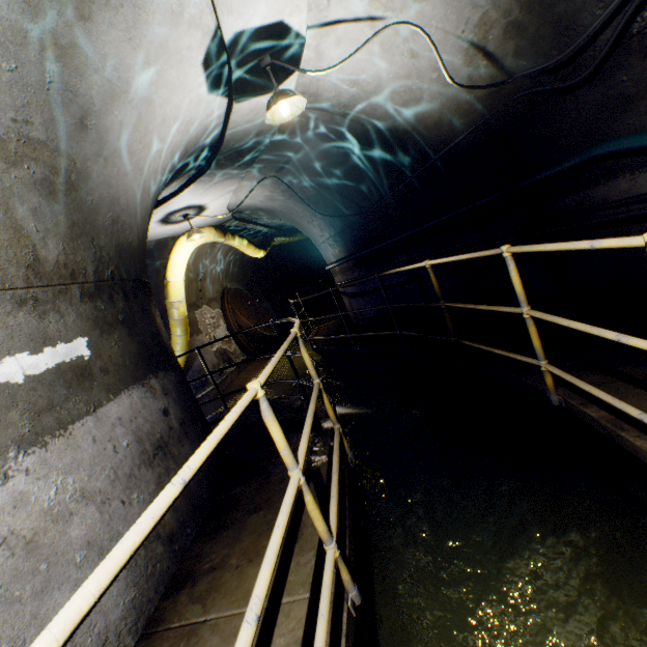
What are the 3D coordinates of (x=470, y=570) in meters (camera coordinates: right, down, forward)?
(1.16, 1.95, 2.61)

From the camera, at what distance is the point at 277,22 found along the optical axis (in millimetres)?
2913

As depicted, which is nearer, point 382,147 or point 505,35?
point 505,35

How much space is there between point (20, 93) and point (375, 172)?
15.4 ft

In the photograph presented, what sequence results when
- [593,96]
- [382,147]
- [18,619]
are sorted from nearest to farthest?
1. [18,619]
2. [593,96]
3. [382,147]

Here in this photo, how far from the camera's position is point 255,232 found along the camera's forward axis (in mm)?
11782

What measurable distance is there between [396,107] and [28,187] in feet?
13.3

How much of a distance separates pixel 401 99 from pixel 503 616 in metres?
5.16

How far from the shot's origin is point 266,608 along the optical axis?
1883 mm

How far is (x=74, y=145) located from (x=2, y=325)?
135 cm

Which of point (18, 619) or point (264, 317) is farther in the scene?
point (264, 317)

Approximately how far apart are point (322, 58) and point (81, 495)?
460 cm

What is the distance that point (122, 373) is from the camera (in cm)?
271

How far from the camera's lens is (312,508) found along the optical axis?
1706 mm

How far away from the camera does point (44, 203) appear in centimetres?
223

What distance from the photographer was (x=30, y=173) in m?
2.11

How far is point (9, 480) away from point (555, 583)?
344 centimetres

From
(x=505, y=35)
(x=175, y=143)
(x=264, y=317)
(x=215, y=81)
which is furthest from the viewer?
(x=264, y=317)

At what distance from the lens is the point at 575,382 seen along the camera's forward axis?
222cm

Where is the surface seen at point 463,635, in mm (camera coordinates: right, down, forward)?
(949, 2104, 2234)

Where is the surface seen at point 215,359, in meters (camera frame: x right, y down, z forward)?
(-3.45, 1.14, 10.58)

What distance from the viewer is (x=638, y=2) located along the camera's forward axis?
2041 mm
